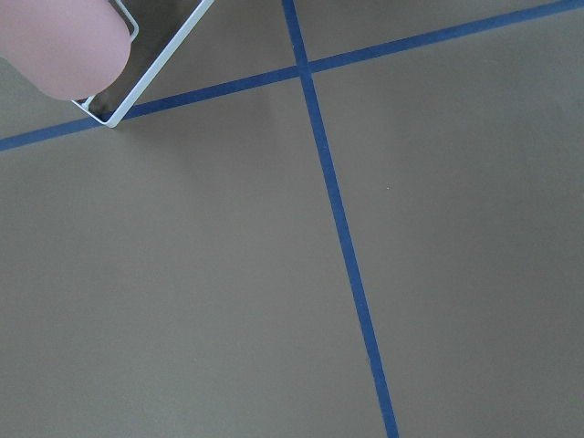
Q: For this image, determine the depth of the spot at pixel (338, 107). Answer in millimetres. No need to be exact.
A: approx. 363 mm
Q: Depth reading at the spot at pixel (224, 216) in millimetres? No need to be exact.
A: approx. 366 mm
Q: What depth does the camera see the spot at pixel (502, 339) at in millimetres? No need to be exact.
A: approx. 362 mm
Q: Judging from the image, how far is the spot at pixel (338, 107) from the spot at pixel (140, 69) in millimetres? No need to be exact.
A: approx. 173 mm
